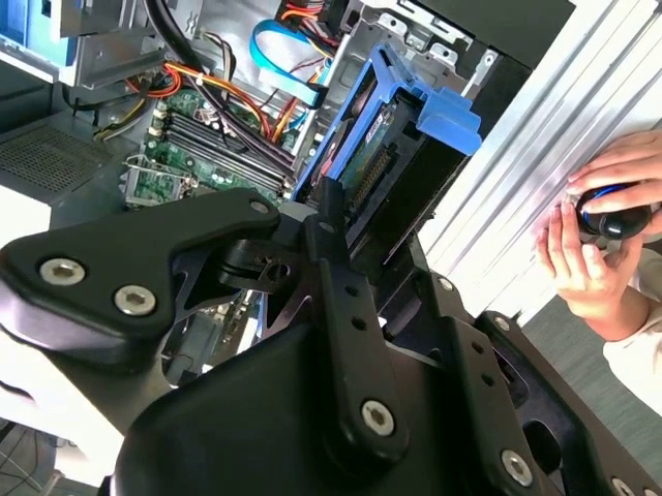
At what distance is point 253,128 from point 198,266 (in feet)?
0.956

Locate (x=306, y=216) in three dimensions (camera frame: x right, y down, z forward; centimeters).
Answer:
(-0.7, -0.9, 12.1)

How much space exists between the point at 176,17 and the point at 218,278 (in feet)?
1.041

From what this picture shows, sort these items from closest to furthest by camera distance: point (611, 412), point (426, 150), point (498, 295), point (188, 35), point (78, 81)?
point (426, 150)
point (78, 81)
point (188, 35)
point (498, 295)
point (611, 412)

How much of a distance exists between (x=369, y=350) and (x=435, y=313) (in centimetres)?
3.8

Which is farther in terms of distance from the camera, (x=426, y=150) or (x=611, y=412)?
(x=611, y=412)

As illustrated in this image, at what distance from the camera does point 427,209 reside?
131mm

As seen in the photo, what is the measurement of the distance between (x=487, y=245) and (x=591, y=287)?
0.380 feet

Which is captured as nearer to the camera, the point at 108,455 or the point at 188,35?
the point at 108,455

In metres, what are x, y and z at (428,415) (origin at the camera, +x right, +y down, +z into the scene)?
(0.019, 0.032, 0.077)

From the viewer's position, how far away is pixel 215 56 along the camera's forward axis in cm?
39.7

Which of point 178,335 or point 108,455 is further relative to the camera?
point 178,335

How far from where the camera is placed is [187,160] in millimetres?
444

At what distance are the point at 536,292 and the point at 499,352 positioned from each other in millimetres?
467

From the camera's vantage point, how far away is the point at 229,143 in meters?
0.422

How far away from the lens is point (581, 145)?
0.421 meters

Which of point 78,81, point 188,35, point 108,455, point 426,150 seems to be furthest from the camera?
point 188,35

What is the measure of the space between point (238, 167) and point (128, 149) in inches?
4.66

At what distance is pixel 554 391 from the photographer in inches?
3.77

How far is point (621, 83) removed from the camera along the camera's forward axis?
0.389 m

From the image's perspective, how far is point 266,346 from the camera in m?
0.076

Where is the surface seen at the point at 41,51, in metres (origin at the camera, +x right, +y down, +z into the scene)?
(-0.176, -0.119, 0.248)

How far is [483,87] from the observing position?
0.777ft
